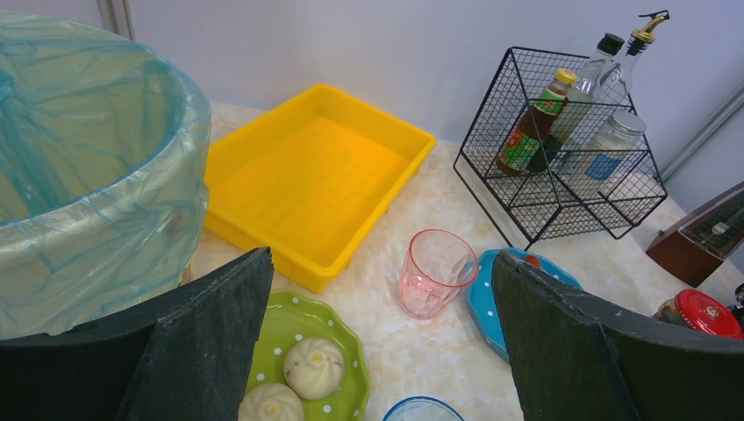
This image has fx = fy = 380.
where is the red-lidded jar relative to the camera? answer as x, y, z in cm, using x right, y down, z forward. (33.8, 10.8, 40.1)
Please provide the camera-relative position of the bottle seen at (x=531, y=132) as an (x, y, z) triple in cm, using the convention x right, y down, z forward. (25.5, -13.1, 62.9)
